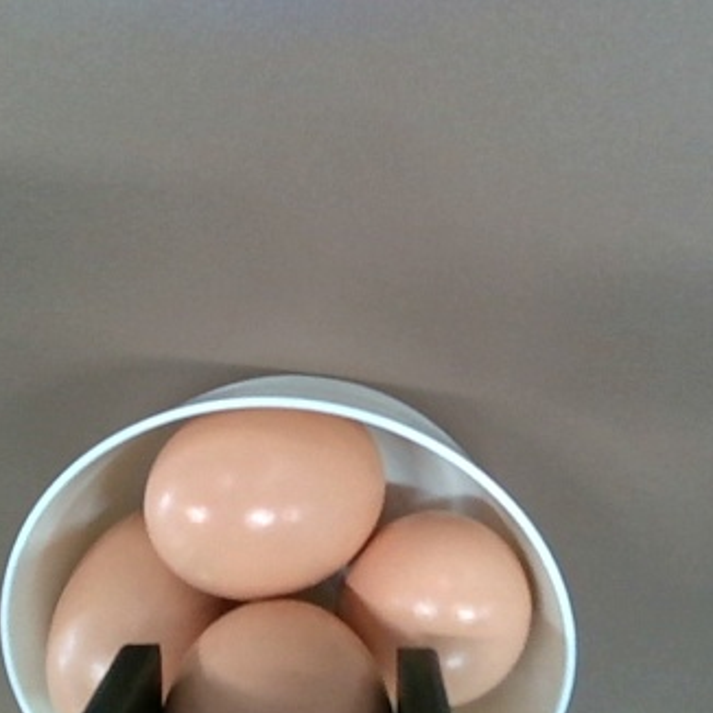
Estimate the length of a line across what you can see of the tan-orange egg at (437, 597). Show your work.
True span ≈ 3.9 cm
Endpoints: (390, 525), (494, 684)
Apparent span = √((494 − 390)² + (684 − 525)²) = 190 px
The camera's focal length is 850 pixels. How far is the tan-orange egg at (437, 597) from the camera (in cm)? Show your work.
Depth = focal length × true span ÷ apparent span = 850 × 3.9 ÷ 190 = 17.4 cm
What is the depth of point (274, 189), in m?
0.19
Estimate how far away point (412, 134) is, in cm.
18.0
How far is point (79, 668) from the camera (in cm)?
17.5
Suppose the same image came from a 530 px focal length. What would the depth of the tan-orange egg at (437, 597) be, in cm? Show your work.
Depth = focal length × true span ÷ apparent span = 530 × 3.9 ÷ 190 = 10.9 cm
